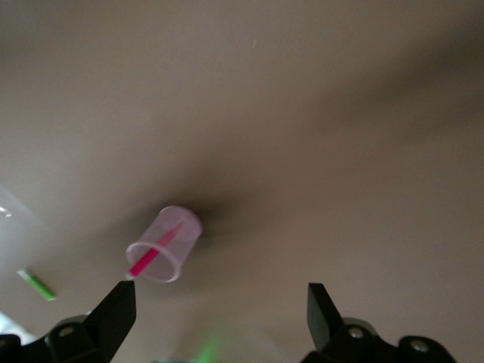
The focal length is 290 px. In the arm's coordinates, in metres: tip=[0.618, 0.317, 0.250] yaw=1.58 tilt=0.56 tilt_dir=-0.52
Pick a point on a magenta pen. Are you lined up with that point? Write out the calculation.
Magenta pen: at (153, 252)
Going straight down, the gripper lands at: (293, 120)
Offset right in the image ≈ -0.190 m
Offset up in the image ≈ -0.205 m
Image right, in the arm's axes = (cos(yaw), sin(yaw)) = (cos(1.58), sin(1.58)) = (-0.009, 1.000)
Image up, in the arm's axes = (-sin(yaw), cos(yaw)) = (-1.000, -0.009)
Move = offset right × image right + offset up × image up = -0.190 × (-0.009, 1.000) + (-0.205) × (-1.000, -0.009) = (0.207, -0.188) m
Goal = tip + move = (0.618, 0.317) + (0.207, -0.188) = (0.825, 0.129) m
Length of the move = √(0.207² + (-0.188)²) = 0.280 m
Lined up (within 0.02 m)? 0.280 ≥ 0.02, so no
